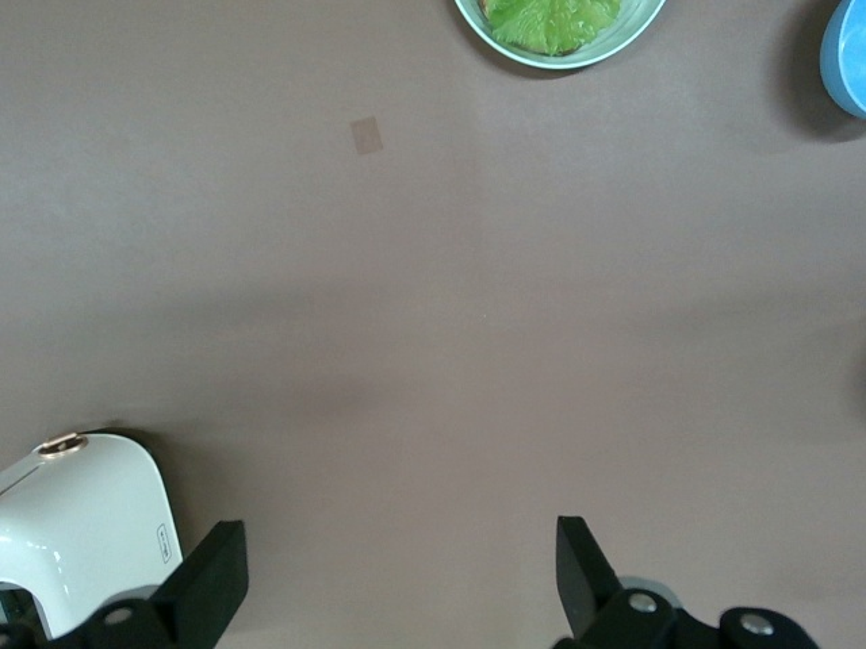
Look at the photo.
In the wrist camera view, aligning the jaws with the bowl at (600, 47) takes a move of 15.0 cm to the right and 27.9 cm up.
